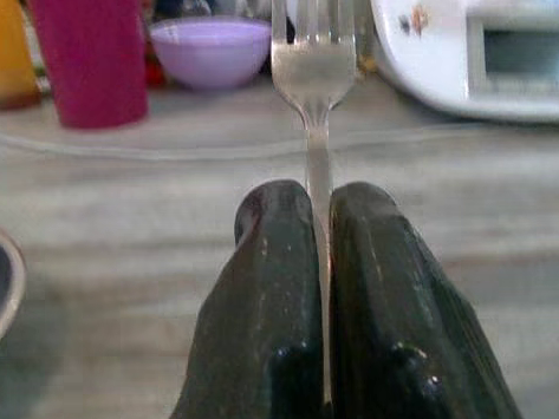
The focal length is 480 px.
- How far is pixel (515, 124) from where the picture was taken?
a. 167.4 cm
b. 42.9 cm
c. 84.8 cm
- b.
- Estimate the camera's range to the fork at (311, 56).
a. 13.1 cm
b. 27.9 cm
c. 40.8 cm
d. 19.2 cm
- a.
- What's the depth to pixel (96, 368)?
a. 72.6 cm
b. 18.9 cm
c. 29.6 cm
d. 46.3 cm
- b.
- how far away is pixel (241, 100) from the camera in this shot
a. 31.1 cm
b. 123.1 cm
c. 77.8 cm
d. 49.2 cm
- d.
